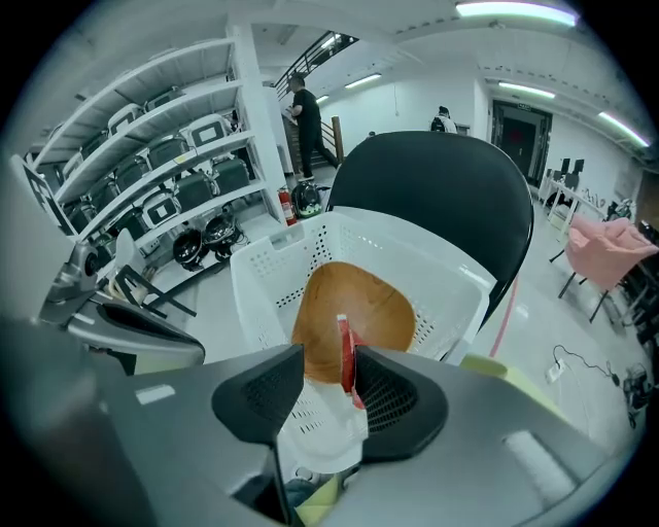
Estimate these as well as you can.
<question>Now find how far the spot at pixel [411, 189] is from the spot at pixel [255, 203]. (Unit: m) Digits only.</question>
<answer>1.953</answer>
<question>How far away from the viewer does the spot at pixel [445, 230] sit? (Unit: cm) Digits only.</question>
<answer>22.3</answer>
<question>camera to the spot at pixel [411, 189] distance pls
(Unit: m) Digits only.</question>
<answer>0.255</answer>
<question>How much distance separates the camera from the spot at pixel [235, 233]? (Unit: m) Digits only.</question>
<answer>1.270</answer>
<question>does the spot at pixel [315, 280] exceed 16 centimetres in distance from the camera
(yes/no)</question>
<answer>Yes.</answer>
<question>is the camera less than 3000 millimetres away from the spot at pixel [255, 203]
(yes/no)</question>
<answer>Yes.</answer>
